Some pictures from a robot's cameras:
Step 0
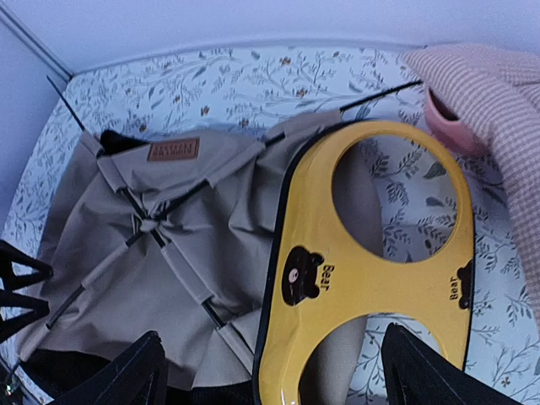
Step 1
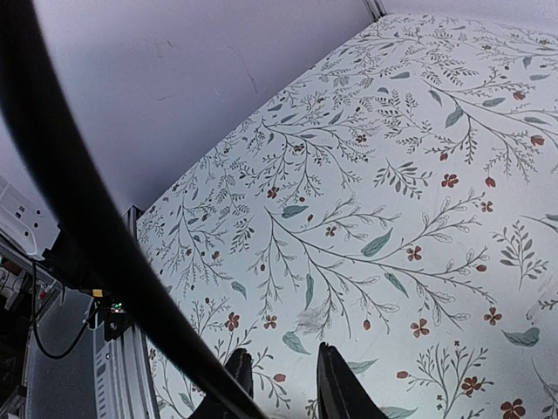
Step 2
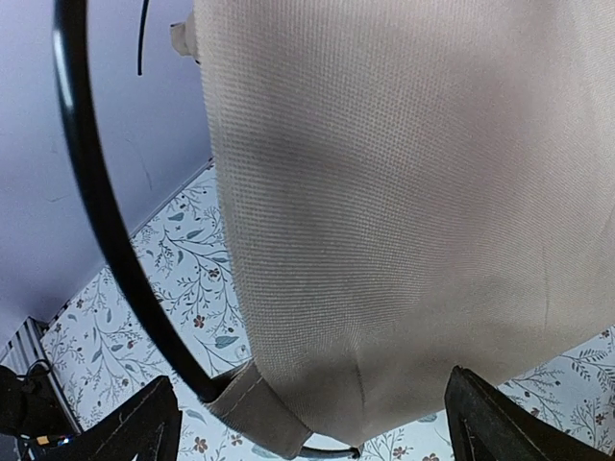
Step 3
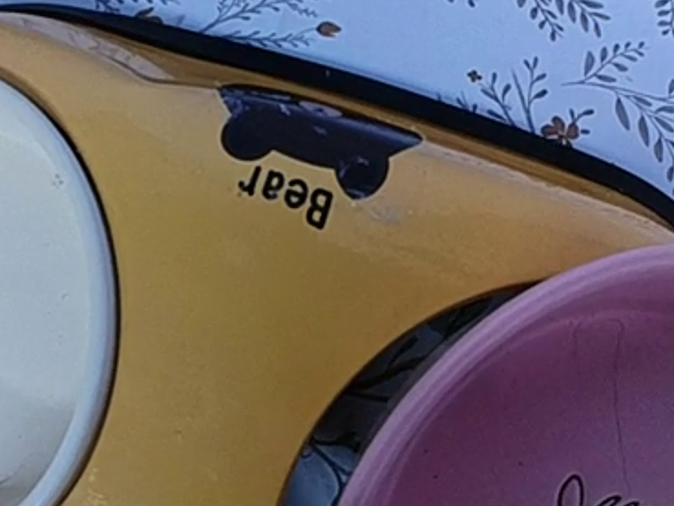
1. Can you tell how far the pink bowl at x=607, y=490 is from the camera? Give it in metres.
Somewhere near 0.124 meters.
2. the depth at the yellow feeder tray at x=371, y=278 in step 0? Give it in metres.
I'd say 0.213 meters.
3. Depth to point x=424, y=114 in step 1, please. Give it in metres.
About 0.306 meters from the camera.
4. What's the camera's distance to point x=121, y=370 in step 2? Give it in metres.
Estimated at 0.377 meters.
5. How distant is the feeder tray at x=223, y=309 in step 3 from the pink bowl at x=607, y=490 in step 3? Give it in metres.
Just about 0.093 meters.
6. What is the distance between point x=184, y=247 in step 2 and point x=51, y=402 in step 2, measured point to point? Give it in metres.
Best guess: 0.339 meters.
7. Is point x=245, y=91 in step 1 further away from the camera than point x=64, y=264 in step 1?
yes
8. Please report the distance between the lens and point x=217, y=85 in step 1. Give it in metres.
Somewhere near 0.557 meters.
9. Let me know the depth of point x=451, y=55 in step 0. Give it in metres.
Around 0.241 meters.
